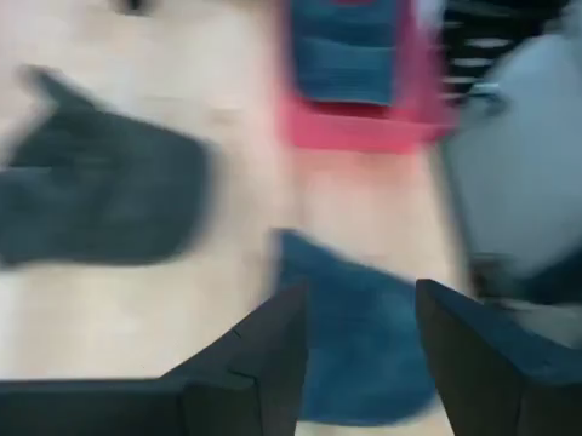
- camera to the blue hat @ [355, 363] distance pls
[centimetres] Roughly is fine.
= 31
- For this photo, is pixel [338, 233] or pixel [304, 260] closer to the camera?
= pixel [304, 260]
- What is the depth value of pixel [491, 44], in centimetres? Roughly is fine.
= 63
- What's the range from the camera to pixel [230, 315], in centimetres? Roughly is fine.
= 36
